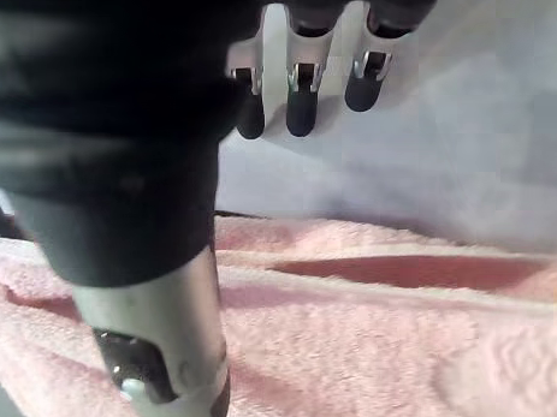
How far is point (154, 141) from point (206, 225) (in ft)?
0.078

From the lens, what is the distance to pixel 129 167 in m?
0.047

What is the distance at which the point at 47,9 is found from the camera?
37mm

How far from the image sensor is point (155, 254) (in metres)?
0.061

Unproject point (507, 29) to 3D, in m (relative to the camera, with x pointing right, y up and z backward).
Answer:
(0.074, 0.058, -0.123)

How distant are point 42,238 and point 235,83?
0.038 meters

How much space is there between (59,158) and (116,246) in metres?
0.018

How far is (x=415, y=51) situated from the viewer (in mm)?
130

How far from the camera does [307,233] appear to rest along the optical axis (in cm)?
17.8

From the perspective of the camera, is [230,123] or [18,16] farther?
[230,123]

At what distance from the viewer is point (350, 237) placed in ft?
0.575

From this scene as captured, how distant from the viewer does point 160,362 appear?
7.4 cm

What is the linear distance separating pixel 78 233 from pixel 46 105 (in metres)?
0.020

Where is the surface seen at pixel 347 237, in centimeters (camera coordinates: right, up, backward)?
(3.2, -1.4, -17.6)

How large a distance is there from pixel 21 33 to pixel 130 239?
0.031 meters

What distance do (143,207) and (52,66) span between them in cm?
2.2

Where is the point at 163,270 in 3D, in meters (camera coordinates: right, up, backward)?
(-0.021, -0.011, -0.064)

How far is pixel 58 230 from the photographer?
0.052 metres

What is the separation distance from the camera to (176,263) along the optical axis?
6.5 centimetres
